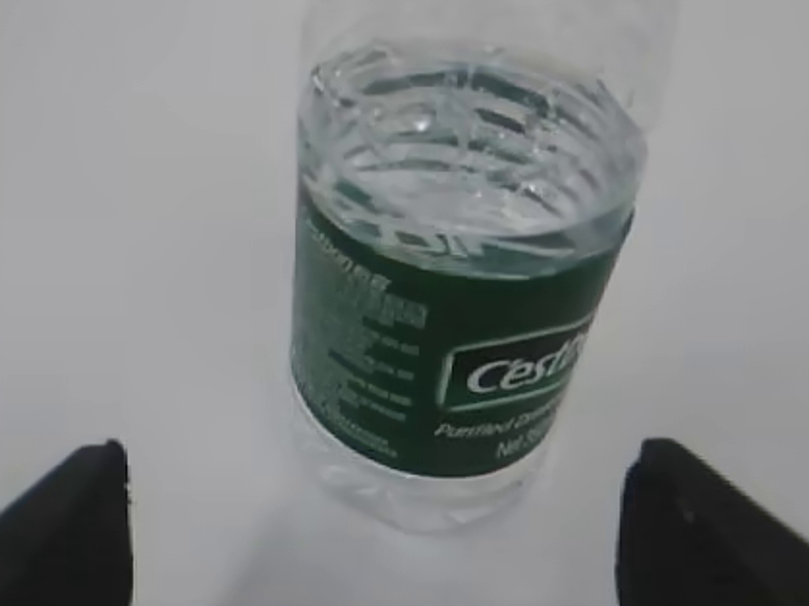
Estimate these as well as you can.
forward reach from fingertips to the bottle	28.3cm
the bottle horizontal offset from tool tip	5.4cm right
